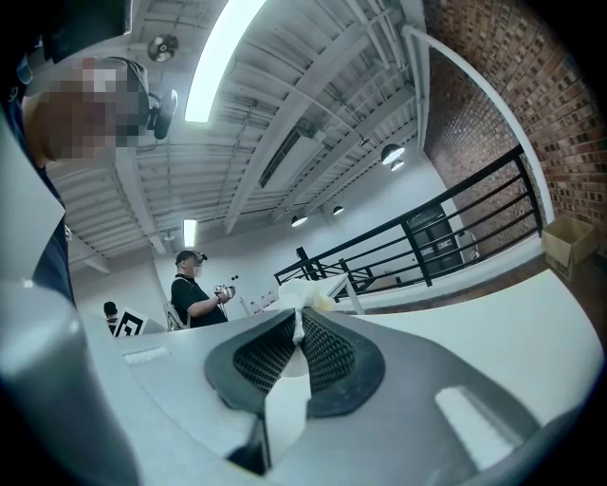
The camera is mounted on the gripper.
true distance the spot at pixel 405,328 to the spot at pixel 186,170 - 2.7 m
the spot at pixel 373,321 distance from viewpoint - 0.5 m
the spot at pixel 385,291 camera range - 1.7 m
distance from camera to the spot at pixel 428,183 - 3.5 m
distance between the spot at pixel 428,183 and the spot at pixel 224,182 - 5.6 m
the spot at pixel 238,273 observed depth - 3.9 m
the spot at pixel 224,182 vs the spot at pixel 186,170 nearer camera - The spot at pixel 186,170
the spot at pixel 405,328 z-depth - 0.3 m
